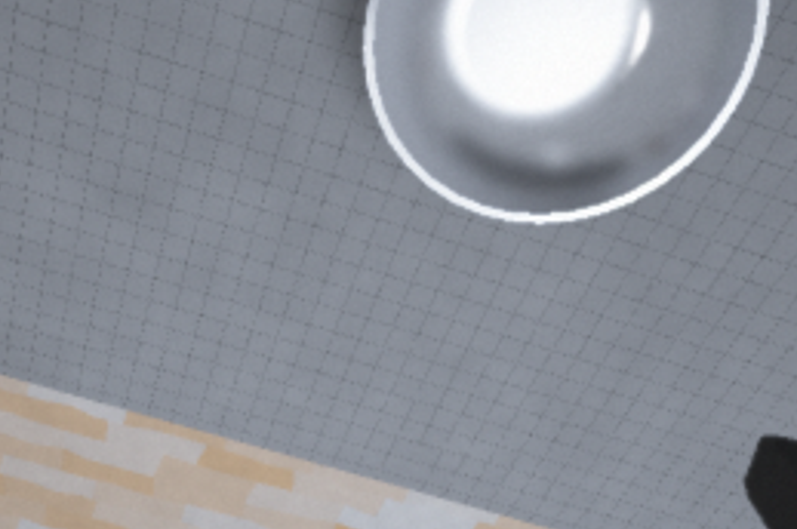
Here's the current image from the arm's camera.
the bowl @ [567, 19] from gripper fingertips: 22.3 centimetres
